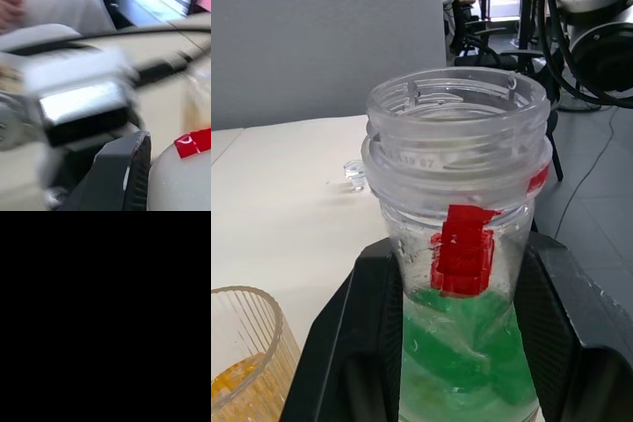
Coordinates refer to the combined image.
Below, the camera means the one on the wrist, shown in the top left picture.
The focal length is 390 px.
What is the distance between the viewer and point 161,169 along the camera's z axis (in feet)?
0.315

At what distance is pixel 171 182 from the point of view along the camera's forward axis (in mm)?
91

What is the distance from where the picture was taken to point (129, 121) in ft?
0.642

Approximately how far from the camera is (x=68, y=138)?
192 millimetres

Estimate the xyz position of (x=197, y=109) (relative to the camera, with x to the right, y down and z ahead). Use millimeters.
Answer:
(90, 4, 373)

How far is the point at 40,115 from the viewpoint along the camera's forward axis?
194mm

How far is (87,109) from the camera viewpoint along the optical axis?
0.610ft

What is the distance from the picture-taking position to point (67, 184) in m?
0.189

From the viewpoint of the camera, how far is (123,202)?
0.222 feet

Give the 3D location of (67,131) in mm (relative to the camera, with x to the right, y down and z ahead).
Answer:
(-17, 12, 188)

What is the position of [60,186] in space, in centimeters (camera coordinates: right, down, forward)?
(-2.1, 3.9, 19.3)

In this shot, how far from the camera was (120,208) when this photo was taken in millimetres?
66
